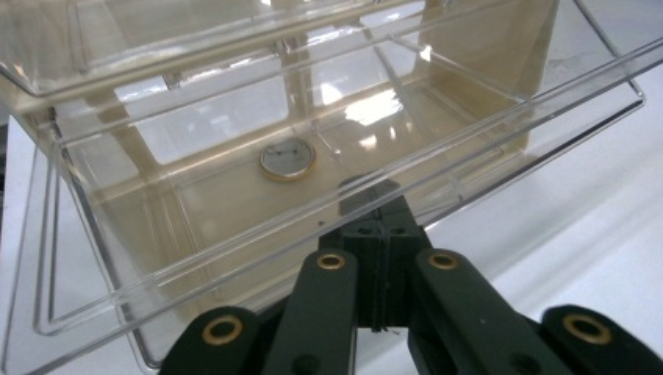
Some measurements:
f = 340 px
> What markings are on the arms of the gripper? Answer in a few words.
Brass-coloured rings around round holes
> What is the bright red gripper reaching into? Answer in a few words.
The gripper is black, not red; it's reaching into a clear bin.
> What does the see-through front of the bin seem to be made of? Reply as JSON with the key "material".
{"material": "clear plastic"}
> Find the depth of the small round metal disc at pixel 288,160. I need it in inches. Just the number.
10.2
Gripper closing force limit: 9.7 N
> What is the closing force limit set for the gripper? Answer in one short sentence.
The gripper's closing force limit is 9.7 N.
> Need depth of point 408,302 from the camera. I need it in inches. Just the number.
3.1
